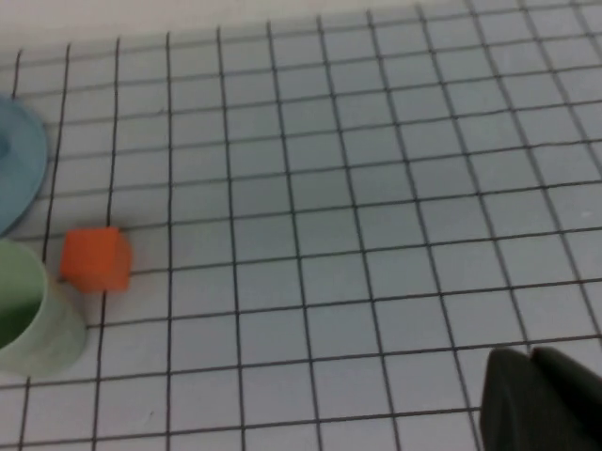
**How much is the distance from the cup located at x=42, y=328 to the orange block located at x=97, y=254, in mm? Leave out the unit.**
77

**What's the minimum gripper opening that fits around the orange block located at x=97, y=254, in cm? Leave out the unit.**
5

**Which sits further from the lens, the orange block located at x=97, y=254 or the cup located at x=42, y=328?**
orange block

